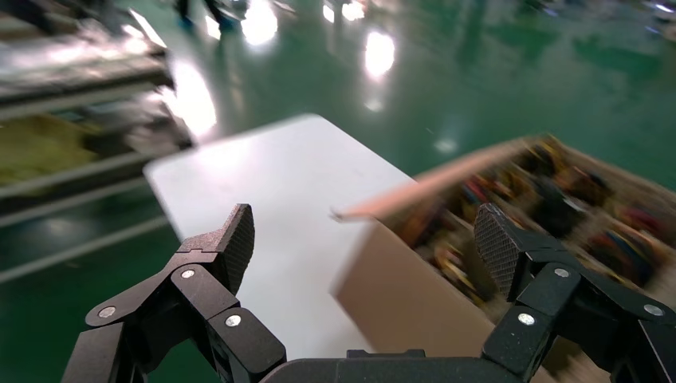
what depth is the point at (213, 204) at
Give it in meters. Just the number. 0.845
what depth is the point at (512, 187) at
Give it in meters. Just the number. 0.534
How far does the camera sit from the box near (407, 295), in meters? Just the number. 0.387
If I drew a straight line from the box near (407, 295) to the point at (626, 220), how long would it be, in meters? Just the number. 0.336
